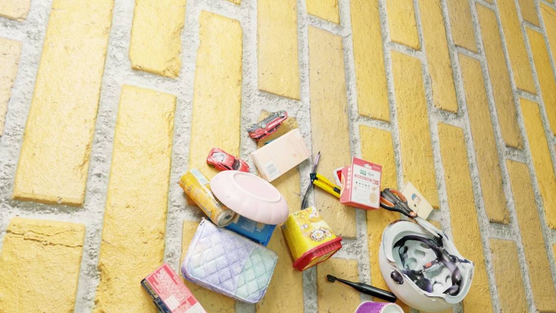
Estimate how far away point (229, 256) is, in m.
0.96
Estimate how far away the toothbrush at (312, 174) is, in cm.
121.6
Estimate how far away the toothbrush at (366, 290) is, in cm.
117.4
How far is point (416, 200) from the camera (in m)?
1.35
